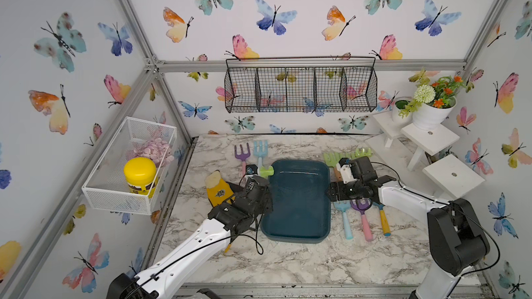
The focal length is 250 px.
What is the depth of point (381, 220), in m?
0.95
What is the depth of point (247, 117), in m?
1.21
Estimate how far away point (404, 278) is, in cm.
83.2
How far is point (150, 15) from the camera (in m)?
0.84
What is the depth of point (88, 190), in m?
0.59
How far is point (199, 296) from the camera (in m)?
0.64
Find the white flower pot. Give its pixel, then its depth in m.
(430, 117), 0.890 m
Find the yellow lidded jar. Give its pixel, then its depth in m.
(140, 172), 0.643 m
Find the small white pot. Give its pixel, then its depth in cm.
(400, 101), 106.3 cm
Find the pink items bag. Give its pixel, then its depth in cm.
(158, 149), 70.4 cm
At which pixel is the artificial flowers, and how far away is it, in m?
(441, 94), 0.841 m
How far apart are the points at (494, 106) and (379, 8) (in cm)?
50.6
